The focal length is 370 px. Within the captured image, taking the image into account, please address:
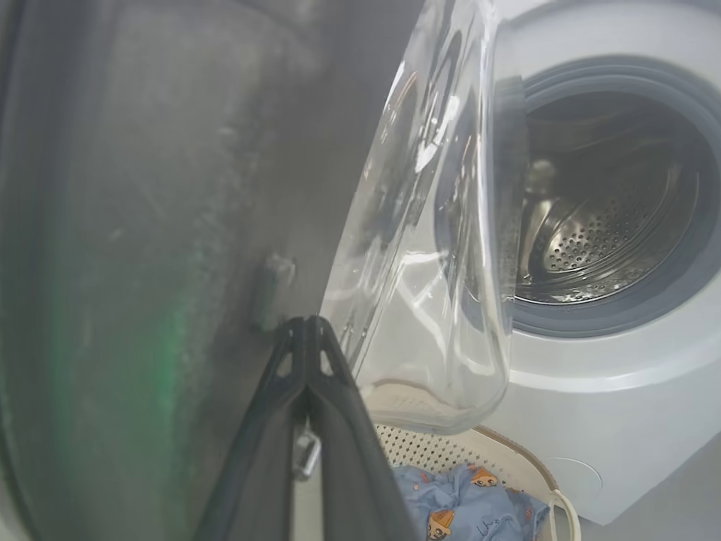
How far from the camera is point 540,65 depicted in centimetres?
39.8

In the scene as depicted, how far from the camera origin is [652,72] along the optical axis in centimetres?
37.9

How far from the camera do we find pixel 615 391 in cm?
51.4

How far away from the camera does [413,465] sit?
0.600 metres

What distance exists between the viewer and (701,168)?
416mm

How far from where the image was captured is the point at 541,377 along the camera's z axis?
548 mm

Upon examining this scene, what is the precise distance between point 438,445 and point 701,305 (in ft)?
1.238

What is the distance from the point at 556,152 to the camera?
66.6cm

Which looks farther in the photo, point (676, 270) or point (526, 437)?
point (526, 437)

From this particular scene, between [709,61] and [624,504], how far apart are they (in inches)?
22.92

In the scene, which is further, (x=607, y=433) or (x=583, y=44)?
(x=607, y=433)

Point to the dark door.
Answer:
[137, 225]

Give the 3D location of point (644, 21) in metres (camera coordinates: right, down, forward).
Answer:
(0.267, -0.235, 0.362)

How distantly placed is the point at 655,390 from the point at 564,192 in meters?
0.357

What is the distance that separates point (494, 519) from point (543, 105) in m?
0.480

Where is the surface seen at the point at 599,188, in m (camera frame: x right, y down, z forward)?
(0.410, -0.141, 0.680)

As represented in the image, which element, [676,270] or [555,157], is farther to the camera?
[555,157]

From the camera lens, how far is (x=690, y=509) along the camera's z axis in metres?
0.736
